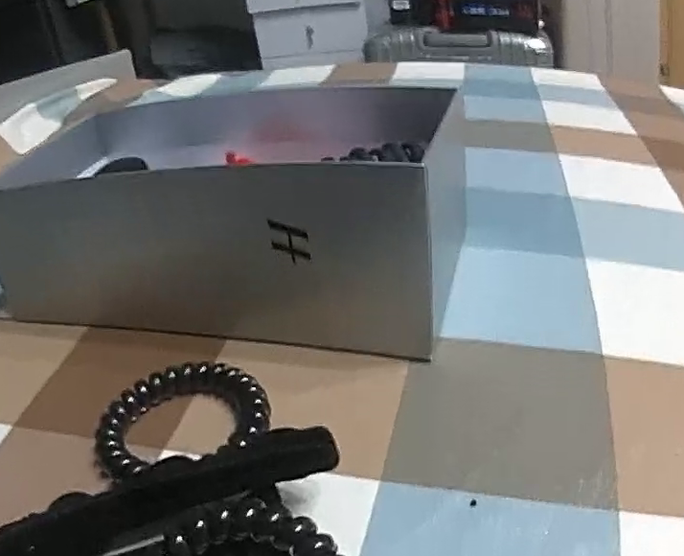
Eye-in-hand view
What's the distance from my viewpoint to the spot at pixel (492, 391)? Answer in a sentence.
The spot at pixel (492, 391) lies at roughly 17.1 centimeters from the camera.
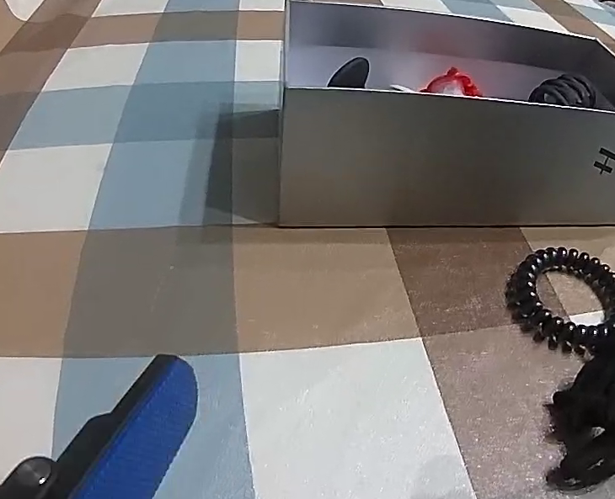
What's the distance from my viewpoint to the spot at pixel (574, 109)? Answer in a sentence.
The spot at pixel (574, 109) lies at roughly 17.9 centimeters from the camera.
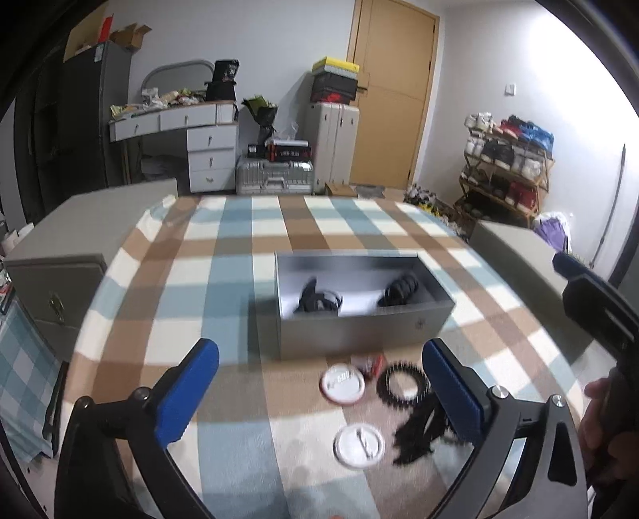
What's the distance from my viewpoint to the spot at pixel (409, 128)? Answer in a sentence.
The spot at pixel (409, 128) lies at roughly 203.0 centimeters from the camera.
